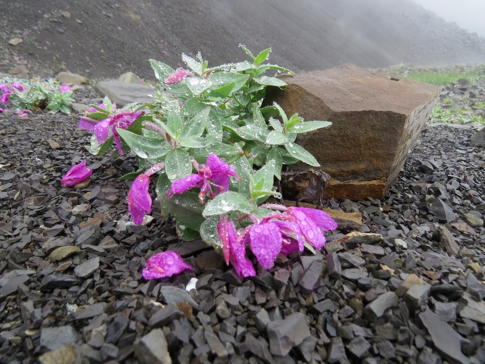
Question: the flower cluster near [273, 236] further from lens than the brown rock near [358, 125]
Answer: No.

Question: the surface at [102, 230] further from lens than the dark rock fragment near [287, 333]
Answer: Yes.

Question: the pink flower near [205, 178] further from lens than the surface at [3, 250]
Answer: No.

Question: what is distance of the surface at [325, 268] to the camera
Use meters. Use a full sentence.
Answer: Seen from the camera, the surface at [325, 268] lies at a depth of 0.220 m.

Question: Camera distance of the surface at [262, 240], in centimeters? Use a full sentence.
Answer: The distance from the camera to the surface at [262, 240] is 19.4 cm.

